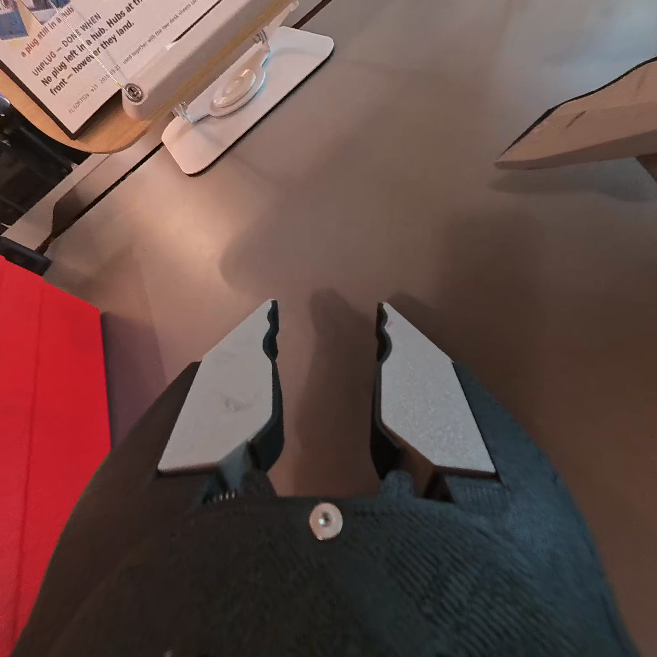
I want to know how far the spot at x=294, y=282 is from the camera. Approx. 205 mm
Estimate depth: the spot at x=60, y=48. Approx. 201 mm
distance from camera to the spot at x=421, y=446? Approx. 66 mm
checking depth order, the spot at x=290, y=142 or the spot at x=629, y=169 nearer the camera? The spot at x=629, y=169
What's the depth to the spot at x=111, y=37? Approx. 206 mm
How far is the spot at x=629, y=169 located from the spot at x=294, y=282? Approx. 201 mm
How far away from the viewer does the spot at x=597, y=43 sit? Approx. 183 mm
